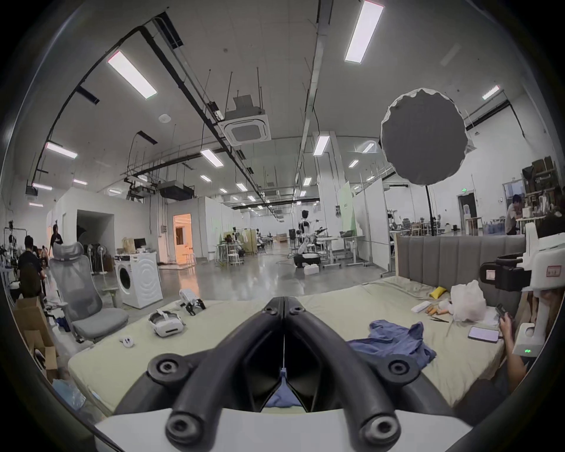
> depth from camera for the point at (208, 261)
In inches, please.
Depth: 259.6 in.
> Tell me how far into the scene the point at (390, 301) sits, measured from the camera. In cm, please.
Roughly 83.0 cm from the viewpoint.
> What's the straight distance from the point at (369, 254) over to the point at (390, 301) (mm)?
Straight line: 3140 mm.
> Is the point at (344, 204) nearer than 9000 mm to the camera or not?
Yes.
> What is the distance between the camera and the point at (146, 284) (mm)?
About 1940 mm.
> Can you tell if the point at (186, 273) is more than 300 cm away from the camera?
Yes.
